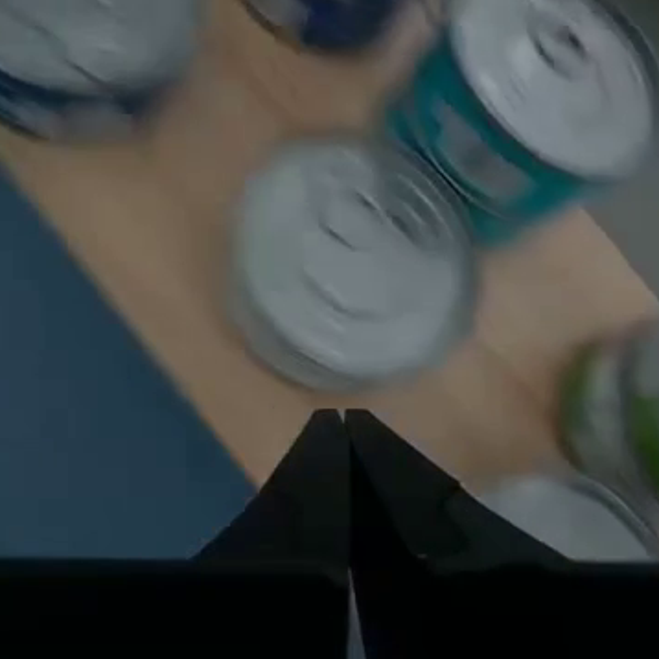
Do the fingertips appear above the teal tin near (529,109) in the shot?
No.
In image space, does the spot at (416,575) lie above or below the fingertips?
The spot at (416,575) appears below the fingertips in the picture.
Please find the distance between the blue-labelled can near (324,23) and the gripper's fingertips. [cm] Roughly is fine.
18 centimeters away.
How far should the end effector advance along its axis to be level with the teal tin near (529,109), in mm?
Around 112 millimeters forward.
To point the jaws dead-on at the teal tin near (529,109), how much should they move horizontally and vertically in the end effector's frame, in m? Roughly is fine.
You'd move 0.07 meters to the right and 0.05 meters up.
